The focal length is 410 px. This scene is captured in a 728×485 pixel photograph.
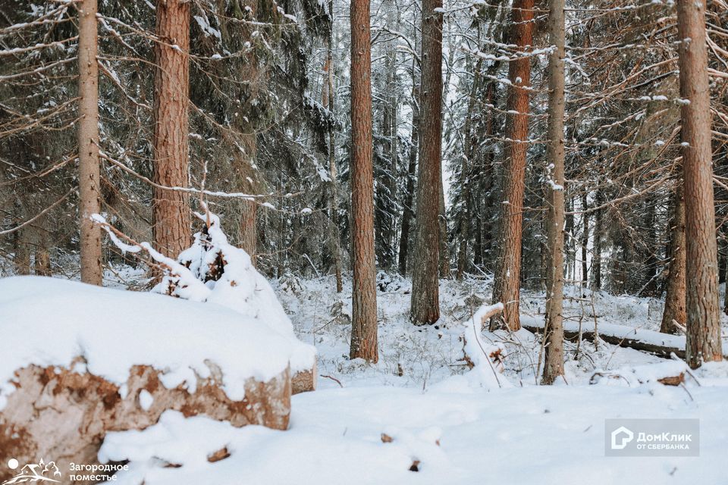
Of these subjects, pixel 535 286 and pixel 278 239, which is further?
pixel 535 286

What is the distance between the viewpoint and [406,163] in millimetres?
23922

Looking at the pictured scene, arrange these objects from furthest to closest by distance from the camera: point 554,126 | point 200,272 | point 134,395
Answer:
1. point 554,126
2. point 200,272
3. point 134,395

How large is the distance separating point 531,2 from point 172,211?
8.16 meters

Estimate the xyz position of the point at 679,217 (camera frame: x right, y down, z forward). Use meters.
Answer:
(6.97, -0.56, 8.98)

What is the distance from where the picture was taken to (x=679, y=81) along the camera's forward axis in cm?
558

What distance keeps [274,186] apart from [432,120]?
479cm

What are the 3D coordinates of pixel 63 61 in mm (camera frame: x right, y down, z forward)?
(-3334, -2005, 4512)

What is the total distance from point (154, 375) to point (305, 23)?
9507 mm

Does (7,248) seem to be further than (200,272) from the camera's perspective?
Yes

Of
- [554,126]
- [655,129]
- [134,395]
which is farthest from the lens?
[655,129]

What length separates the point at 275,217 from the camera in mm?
12266

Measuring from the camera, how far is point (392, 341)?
8.70m

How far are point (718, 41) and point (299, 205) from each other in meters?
11.6

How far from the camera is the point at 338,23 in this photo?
18.9m

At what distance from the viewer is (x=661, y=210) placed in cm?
1906

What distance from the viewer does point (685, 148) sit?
550 centimetres

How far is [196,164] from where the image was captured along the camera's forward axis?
7.93 meters

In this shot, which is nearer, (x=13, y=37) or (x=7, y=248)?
(x=13, y=37)

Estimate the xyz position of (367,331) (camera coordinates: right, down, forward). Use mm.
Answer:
(61, 1587, 7246)

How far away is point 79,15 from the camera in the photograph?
4711 millimetres

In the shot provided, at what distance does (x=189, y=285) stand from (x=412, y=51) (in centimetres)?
1203

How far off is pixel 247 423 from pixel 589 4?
7906 millimetres
